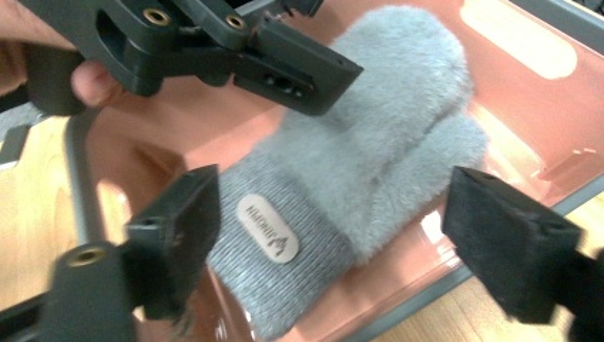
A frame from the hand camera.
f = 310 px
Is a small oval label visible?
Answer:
yes
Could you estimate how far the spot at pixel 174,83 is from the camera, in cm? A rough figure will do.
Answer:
21 cm
